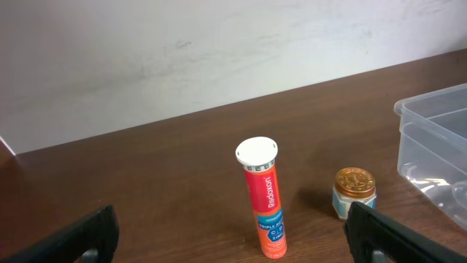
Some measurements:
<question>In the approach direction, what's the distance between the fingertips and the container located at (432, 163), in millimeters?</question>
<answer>143 mm.</answer>
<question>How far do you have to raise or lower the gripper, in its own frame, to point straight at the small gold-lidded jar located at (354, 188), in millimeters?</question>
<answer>Down by 85 mm.</answer>
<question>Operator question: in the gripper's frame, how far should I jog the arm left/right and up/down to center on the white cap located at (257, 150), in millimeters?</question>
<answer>Right by 18 mm, then down by 21 mm.</answer>
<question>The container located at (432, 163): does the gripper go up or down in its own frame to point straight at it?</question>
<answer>Down.</answer>
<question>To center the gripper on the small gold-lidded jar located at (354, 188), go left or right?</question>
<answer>Right.</answer>
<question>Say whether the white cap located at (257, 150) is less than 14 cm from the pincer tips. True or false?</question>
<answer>True.</answer>
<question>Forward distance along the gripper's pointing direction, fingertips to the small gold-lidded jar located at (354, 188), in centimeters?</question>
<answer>12.0 cm.</answer>
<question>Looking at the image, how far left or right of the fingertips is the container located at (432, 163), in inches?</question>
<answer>Right by 8.4 in.</answer>
